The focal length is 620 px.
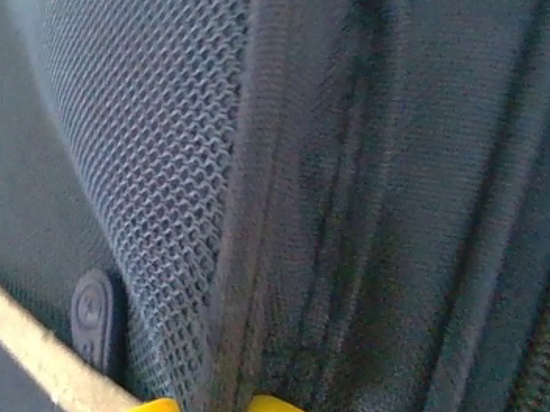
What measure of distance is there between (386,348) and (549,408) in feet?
0.09

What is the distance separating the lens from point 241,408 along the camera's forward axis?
0.258ft

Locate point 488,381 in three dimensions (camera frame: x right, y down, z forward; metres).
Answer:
(0.034, 0.029, 0.105)

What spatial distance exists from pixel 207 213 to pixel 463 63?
0.170 ft

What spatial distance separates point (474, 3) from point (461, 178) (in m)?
0.03

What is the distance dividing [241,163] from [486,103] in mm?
47

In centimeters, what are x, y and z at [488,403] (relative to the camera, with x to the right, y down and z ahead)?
(3.4, 3.2, 10.5)

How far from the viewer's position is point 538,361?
102 millimetres

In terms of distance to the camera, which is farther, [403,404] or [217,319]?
[403,404]

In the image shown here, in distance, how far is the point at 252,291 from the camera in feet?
0.26

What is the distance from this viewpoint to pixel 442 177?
0.10m

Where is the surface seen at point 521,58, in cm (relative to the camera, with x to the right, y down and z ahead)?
(3.9, -2.3, 10.1)

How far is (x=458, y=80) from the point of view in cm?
10.3

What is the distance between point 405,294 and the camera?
0.10 metres

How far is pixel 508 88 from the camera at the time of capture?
102 mm

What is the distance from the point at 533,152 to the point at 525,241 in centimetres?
1.4

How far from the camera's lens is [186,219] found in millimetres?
80

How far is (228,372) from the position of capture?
3.02 inches

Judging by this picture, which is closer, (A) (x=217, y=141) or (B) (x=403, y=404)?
(A) (x=217, y=141)
